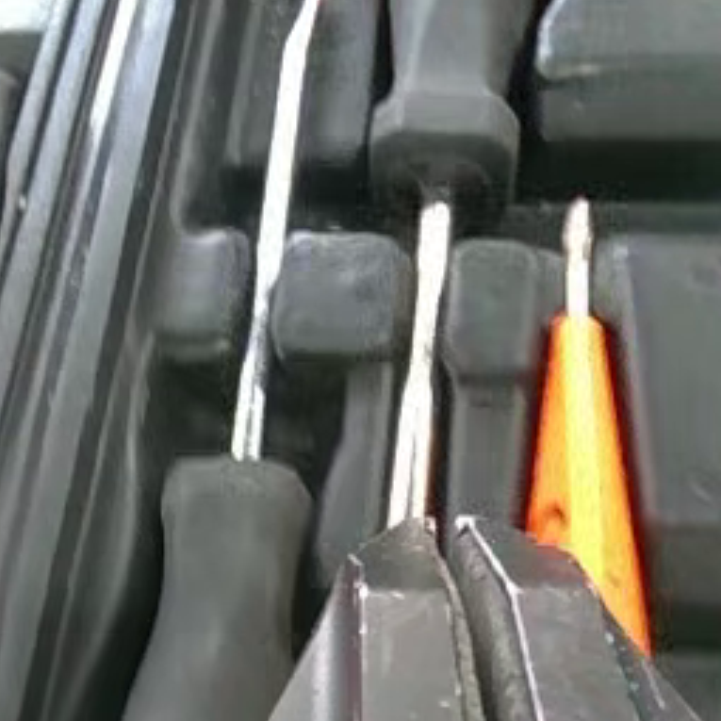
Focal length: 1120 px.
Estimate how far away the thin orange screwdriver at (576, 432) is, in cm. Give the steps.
True span ≈ 1.1 cm
Opposite edges: (535, 438), (622, 427)
Apparent span = √((622 − 535)² + (438 − 427)²) = 88 px
Depth = focal length × true span ÷ apparent span = 1120 × 1.1 ÷ 88 = 14.0 cm
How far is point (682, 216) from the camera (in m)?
0.17
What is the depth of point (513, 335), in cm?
14.2
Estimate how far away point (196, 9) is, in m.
0.17
